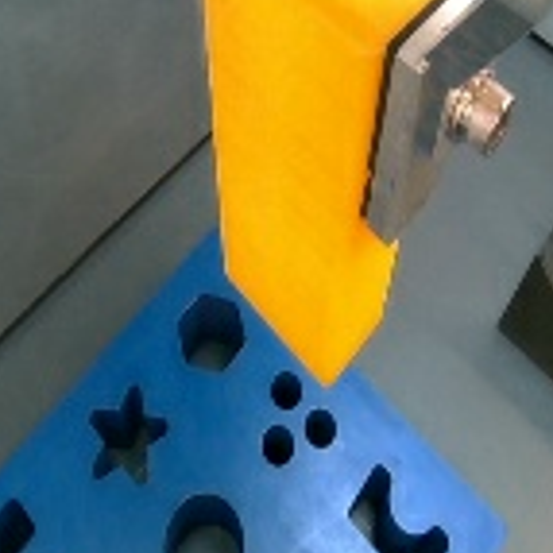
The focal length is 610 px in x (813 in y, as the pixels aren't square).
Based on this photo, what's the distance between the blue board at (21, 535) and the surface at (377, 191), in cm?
31.5
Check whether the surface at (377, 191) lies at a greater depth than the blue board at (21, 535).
no
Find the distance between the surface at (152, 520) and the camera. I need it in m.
0.334
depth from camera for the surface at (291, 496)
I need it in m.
0.344
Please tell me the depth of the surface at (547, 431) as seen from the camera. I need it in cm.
41.9
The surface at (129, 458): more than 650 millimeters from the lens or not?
no
